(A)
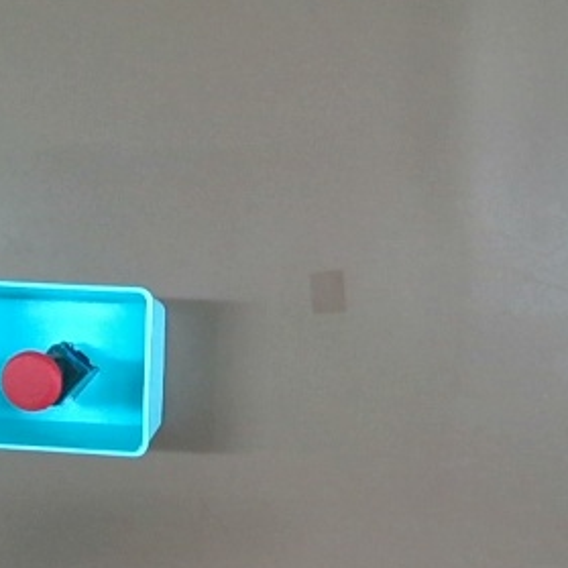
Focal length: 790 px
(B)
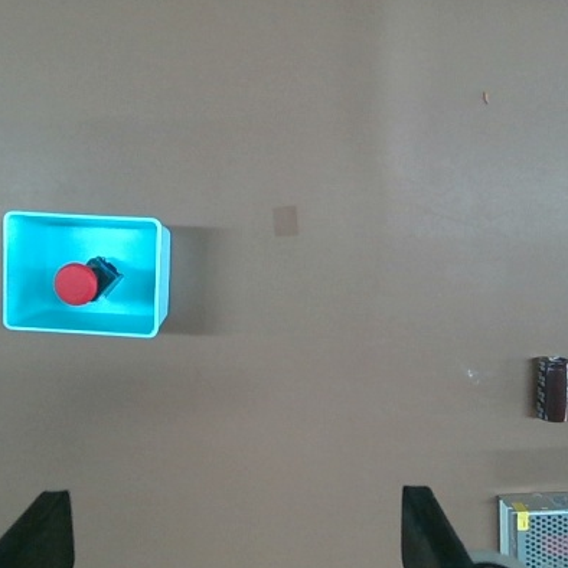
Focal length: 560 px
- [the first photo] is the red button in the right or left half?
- left
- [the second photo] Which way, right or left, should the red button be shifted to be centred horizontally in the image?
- right
